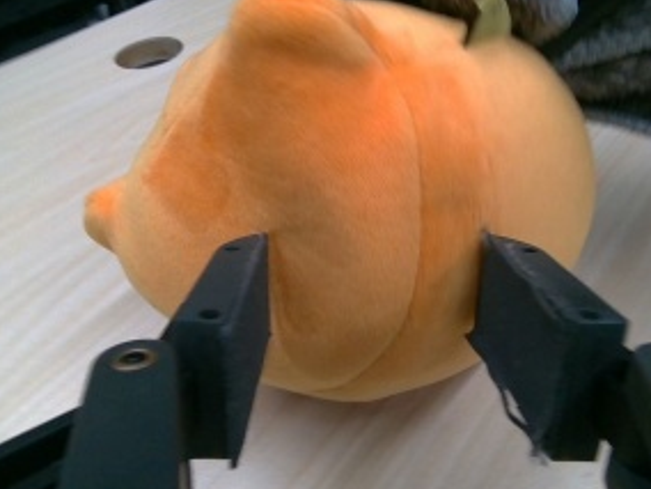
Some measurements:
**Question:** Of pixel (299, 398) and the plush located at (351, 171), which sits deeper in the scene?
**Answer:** Pixel (299, 398)

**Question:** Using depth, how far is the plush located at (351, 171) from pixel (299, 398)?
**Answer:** 9.1 cm

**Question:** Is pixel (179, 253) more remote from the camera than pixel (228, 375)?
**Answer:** Yes

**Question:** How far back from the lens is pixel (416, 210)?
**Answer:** 11.5 cm

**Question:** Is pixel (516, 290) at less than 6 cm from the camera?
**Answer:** No

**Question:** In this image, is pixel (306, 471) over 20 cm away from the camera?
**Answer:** No

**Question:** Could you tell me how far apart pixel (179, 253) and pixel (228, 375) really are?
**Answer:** 4.9 cm

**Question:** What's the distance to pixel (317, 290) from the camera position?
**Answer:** 10.3 cm

